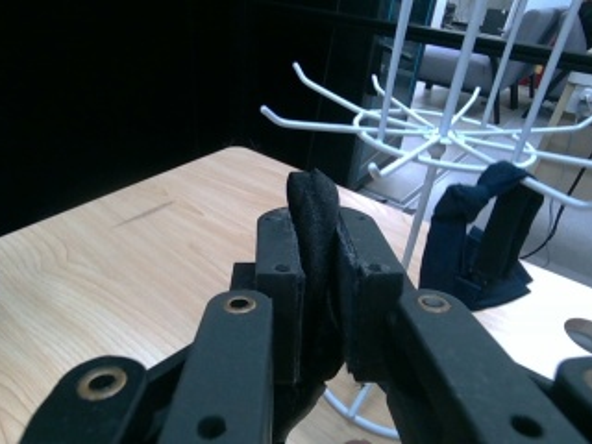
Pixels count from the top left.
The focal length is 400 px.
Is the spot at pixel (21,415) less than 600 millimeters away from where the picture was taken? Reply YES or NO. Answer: YES
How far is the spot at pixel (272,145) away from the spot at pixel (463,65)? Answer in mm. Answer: 1426
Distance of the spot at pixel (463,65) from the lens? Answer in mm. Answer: 215
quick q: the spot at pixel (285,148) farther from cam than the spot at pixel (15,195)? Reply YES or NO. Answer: YES
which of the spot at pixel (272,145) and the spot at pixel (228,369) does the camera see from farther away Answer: spot at pixel (272,145)
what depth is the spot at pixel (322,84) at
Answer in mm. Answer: 1388
